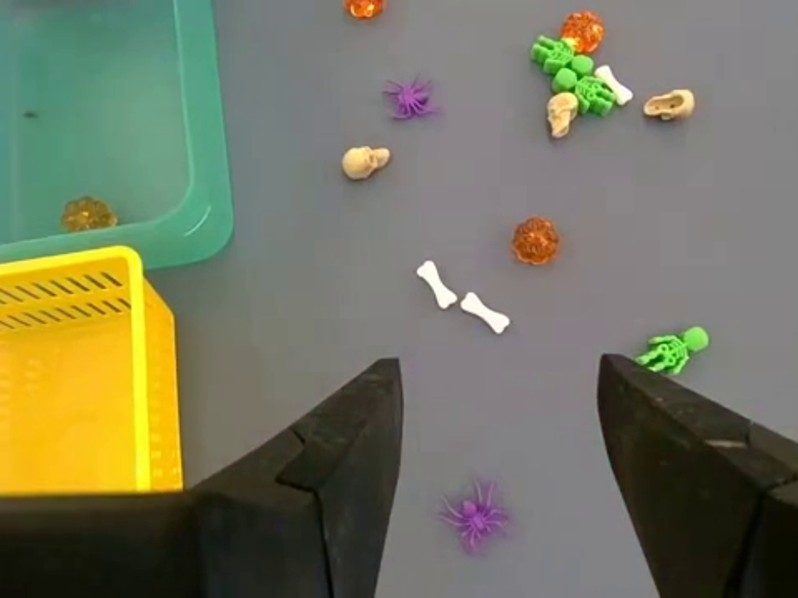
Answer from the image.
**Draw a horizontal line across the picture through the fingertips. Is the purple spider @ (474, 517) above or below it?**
below

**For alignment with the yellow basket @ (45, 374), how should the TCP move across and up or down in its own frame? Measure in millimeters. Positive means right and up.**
-204, -71

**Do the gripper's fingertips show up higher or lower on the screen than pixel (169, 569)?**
higher

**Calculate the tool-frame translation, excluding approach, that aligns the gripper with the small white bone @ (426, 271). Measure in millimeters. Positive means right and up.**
-20, -28

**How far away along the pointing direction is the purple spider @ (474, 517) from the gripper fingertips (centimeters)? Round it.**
10

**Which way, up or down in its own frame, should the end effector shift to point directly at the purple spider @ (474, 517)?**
down

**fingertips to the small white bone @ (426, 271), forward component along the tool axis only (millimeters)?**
164

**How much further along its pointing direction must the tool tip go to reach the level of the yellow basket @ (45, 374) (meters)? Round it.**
0.13

